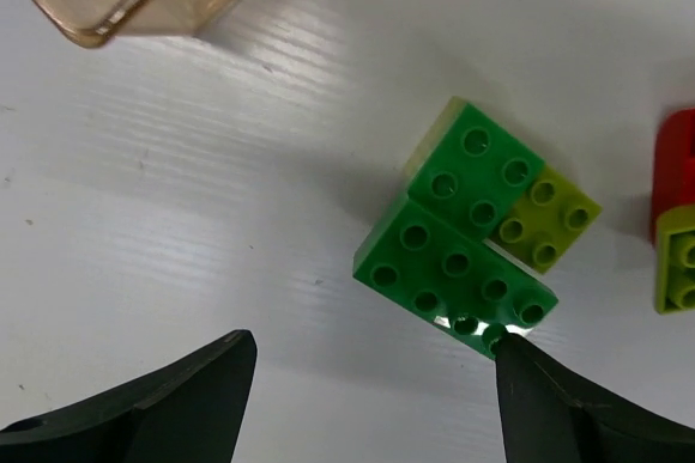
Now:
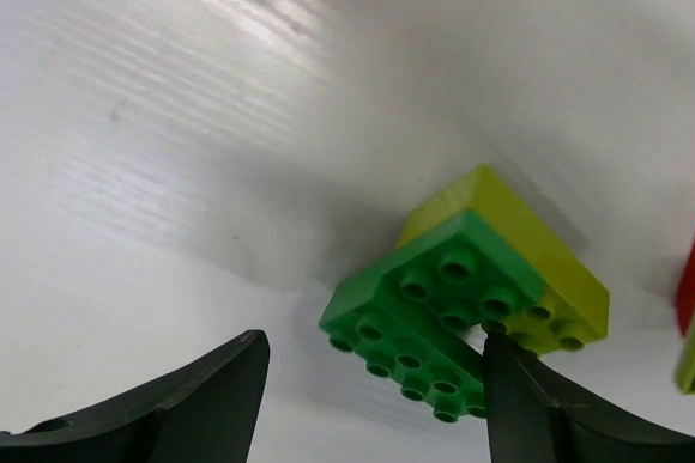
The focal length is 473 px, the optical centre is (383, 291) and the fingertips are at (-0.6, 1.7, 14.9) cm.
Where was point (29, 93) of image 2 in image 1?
[76, 160]
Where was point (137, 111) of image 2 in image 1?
[157, 158]
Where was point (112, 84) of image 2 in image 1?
[135, 140]
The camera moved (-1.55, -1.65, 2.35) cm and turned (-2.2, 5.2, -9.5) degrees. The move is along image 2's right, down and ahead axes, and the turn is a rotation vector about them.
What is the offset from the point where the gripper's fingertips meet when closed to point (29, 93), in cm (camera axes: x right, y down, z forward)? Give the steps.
Match in image 1: (76, 160)
Lens distortion: small
With the camera's turn undone = (76, 160) rotated by (2.2, -5.2, 9.5) degrees = (37, 74)
Parallax in y = 74 - 93 = -19 px
Pixels from centre = 74 - 291 = -217 px
Depth = (focal length × move down - pixels from centre × move ahead) / parallax = (473 × (-1.65) - (-217) × 2.35) / (-19) = (-780.45 - (-509.95)) / (-19) = -270.5 / (-19) = 14.2 cm
Right of the camera ≈ -10.8 cm
Down from the camera ≈ -6.0 cm
From the fingertips = (right, down, depth) - fingertips = (-10.8, -6.0, 14.2) - (-0.6, 1.7, 14.9) = (-10.2, -7.7, -0.7) cm
Between the fingers? no
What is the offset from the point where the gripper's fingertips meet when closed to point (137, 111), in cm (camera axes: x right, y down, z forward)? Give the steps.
Match in image 1: (157, 158)
Lens distortion: small, but the point shifts too little to triangulate reliably
Estimated depth ≈ 13.6 cm
Right of the camera = (x - centre x) × depth / focal length = (137 - 383) × 13.6 / 473 = -7.1 cm
Down from the camera = (y - centre y) × depth / focal length = (111 - 291) × 13.6 / 473 = -5.2 cm
From the fingertips = (right, down, depth) - fingertips = (-7.1, -5.2, 13.6) - (-0.6, 1.7, 14.9) = (-6.5, -6.9, -1.3) cm
Between the fingers? no
